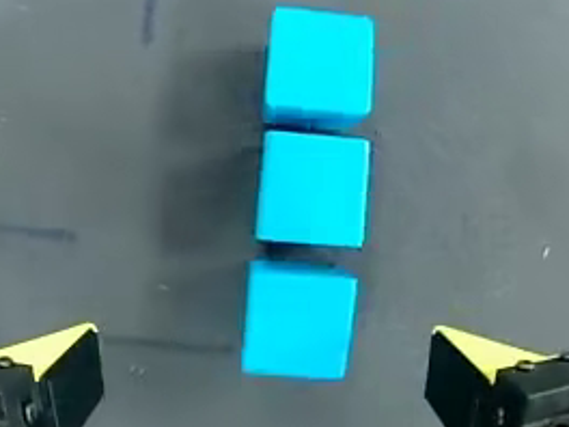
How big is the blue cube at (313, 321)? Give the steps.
Actual span ~ 3.0 cm
Edge pixels: (247, 316), (353, 325)
Span in pixels = sqrt((353 - 247)**2 + (325 - 316)**2) = 106 px
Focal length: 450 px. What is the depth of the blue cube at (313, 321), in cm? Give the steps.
Distance from the camera = focal length * actual span / span in pixels = 450 * 3.0 / 106 = 12.7 cm
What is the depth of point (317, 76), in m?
0.126
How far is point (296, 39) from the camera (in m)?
0.126
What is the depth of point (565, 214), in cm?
15.4
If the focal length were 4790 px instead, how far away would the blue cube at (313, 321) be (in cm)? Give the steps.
Distance from the camera = focal length * actual span / span in pixels = 4790 * 3.0 / 106 = 135.6 cm
